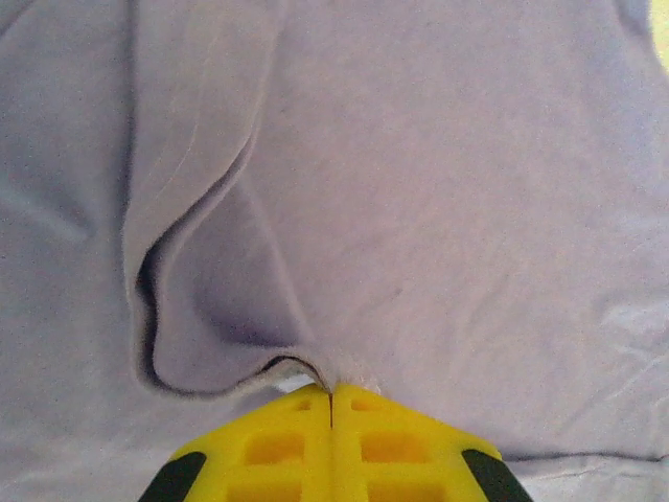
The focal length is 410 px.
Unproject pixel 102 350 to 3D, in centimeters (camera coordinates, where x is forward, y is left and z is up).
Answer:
(12.5, 6.9, -3.0)

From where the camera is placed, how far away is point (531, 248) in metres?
0.20

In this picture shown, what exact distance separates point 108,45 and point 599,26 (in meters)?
0.21

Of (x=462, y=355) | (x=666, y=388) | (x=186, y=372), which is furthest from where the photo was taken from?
(x=666, y=388)

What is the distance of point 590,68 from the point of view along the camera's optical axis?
19.1 cm

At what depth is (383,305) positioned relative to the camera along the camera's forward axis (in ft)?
0.56

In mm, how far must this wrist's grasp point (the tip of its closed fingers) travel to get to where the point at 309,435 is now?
25

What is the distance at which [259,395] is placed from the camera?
152mm

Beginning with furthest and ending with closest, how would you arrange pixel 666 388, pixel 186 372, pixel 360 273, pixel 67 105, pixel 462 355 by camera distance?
pixel 666 388
pixel 462 355
pixel 360 273
pixel 186 372
pixel 67 105

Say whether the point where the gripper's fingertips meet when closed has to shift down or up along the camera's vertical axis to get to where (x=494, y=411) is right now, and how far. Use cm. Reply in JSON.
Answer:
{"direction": "down", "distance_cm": 5.2}

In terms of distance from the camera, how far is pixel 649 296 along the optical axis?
272 millimetres

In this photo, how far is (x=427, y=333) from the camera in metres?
0.18

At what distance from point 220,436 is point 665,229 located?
30.6 centimetres

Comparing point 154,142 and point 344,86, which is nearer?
point 154,142

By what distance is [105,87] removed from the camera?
10.8cm

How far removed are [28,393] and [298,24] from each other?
13.7cm

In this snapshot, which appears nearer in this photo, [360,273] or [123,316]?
[123,316]

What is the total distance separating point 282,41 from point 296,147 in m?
0.03

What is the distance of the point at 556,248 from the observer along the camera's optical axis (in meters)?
0.21

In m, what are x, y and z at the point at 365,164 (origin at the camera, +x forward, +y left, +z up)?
(0.150, -0.013, 0.032)

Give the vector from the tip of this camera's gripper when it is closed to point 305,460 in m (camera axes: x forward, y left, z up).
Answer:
(-0.031, 0.004, 0.004)

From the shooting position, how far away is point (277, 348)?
148mm

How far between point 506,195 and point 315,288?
101 mm

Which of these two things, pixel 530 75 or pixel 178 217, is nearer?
pixel 178 217

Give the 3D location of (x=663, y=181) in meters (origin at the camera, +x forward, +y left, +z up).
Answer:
(0.244, -0.201, 0.043)

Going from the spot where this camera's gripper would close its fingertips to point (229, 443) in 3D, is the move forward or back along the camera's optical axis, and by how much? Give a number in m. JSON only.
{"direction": "back", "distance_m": 0.027}

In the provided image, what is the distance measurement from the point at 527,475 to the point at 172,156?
275 millimetres
